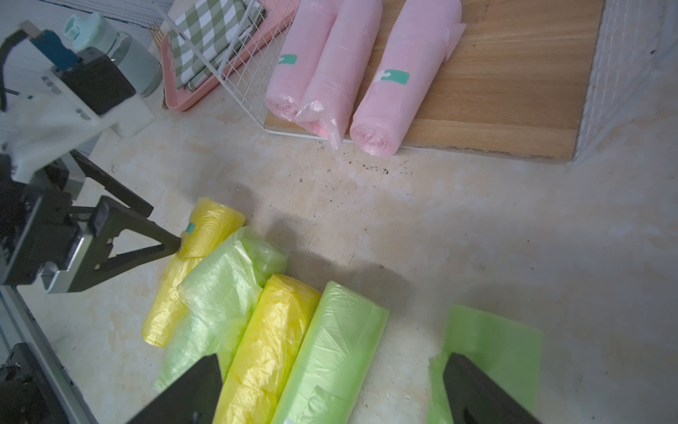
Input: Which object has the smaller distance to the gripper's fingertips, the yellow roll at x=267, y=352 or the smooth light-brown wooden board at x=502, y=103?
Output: yellow roll
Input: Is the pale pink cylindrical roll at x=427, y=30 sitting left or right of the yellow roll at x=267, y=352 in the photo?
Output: right
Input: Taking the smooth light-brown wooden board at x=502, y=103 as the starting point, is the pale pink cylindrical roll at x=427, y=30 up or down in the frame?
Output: up
